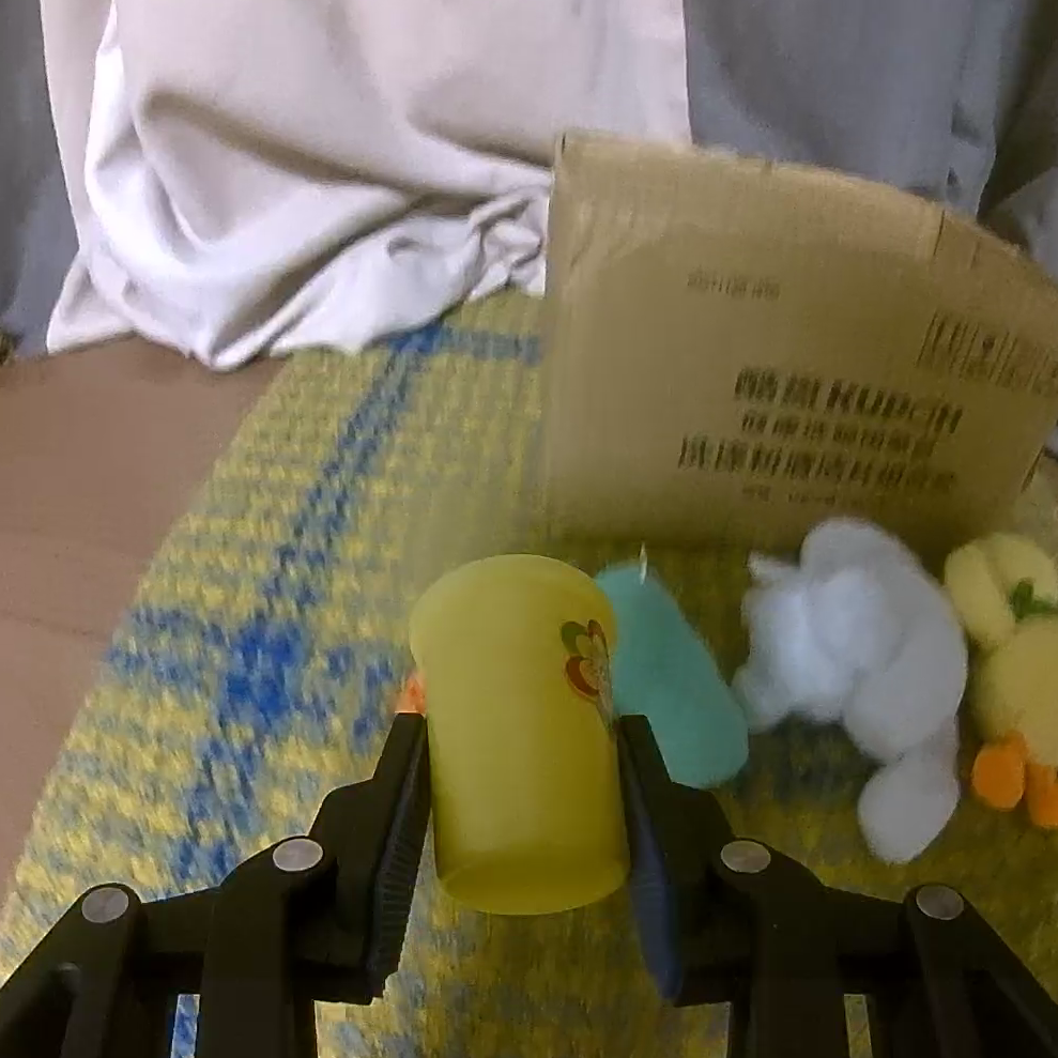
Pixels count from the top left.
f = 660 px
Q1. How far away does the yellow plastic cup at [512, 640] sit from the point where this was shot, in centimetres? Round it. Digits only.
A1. 11

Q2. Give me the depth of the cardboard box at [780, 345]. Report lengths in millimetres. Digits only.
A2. 212

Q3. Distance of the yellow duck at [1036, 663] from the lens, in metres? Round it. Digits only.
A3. 0.19

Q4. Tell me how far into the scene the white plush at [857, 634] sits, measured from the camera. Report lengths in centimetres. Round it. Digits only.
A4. 19

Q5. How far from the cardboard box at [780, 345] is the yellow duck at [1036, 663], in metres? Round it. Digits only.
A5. 0.15

